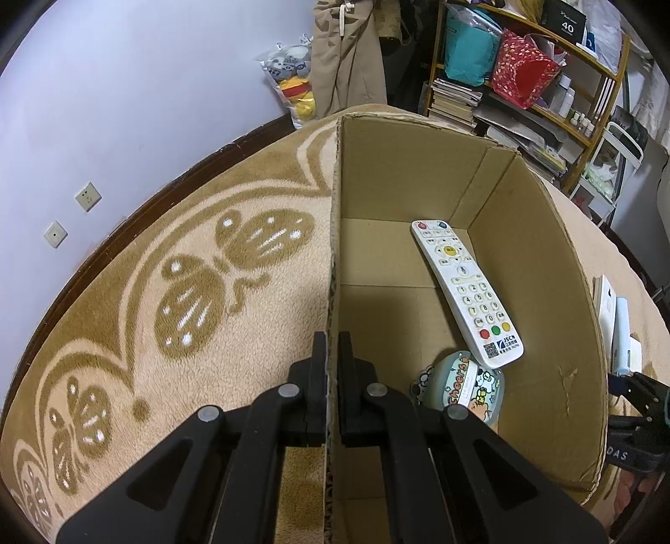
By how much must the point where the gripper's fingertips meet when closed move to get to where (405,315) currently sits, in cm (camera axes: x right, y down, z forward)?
(5.8, -0.2, 6.2)

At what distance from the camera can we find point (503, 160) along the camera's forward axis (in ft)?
0.506

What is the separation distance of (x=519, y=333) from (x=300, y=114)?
1.119 meters

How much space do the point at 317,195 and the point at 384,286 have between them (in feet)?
0.454

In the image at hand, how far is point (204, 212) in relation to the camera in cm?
28.3

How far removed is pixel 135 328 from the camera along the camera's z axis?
0.208 meters

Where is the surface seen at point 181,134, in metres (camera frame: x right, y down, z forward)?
(-0.586, -0.542, 0.780)

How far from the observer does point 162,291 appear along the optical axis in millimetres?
228

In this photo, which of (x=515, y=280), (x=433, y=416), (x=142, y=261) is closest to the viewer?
(x=433, y=416)

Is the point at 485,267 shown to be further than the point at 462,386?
Yes

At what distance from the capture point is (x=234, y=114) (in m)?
0.896

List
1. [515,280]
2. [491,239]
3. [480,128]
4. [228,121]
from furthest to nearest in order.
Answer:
[228,121] > [480,128] > [491,239] > [515,280]

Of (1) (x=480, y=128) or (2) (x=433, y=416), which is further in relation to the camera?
(1) (x=480, y=128)

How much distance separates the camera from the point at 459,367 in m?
0.149

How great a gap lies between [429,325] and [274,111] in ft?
3.958

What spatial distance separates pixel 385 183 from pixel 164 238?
25.7 cm

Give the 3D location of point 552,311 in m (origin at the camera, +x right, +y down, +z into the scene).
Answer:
(0.140, 0.024, 0.118)

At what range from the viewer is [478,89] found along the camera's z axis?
66.7 cm

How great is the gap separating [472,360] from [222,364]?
0.188 metres

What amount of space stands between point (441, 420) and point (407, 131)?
168 mm

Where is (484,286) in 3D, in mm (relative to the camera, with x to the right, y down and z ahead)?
(120, 10, 177)

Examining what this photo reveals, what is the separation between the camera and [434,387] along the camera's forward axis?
0.148 m

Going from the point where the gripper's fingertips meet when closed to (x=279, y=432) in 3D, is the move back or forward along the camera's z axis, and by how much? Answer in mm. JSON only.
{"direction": "back", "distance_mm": 68}

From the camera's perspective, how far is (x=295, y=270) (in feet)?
0.759

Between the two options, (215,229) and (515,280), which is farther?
(215,229)

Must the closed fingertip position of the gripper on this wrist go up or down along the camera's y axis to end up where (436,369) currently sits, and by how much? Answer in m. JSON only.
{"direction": "down", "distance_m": 0.030}

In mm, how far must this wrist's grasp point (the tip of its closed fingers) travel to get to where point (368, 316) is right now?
69
